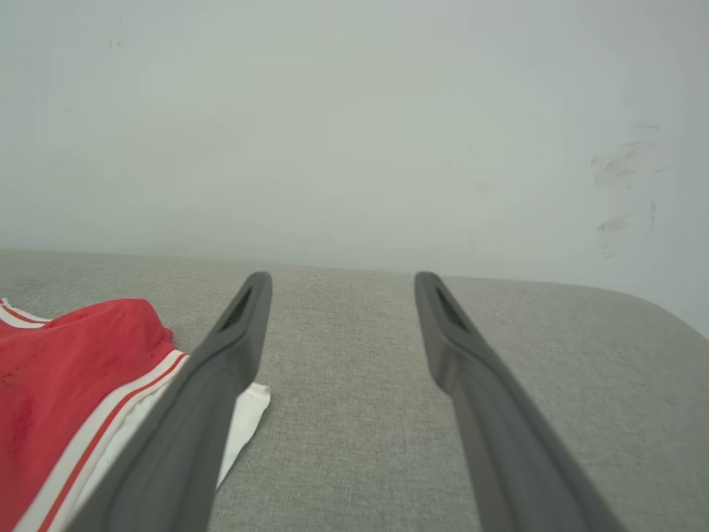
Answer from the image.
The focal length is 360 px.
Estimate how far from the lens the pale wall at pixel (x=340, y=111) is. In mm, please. 514
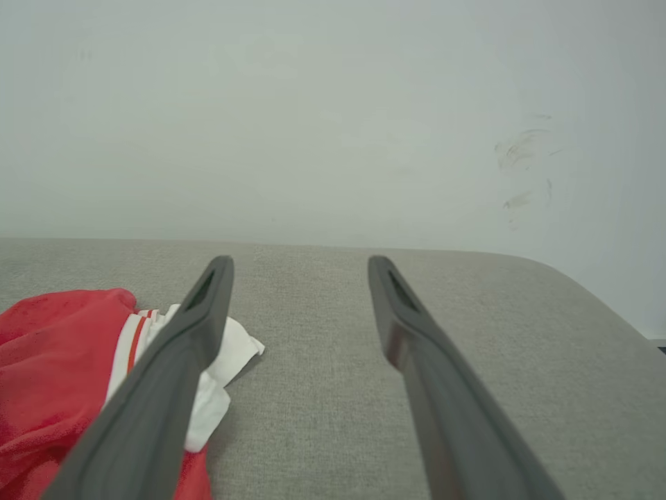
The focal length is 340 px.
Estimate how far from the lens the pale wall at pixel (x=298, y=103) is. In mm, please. 550
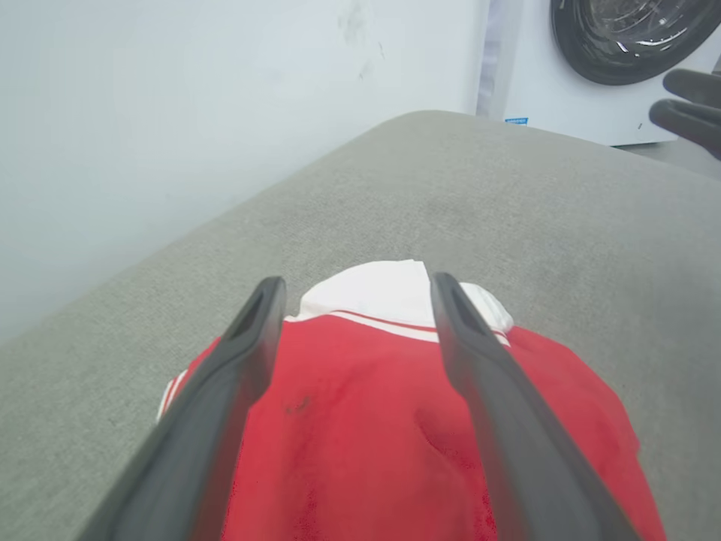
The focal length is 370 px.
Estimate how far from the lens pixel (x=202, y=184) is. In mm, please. 560
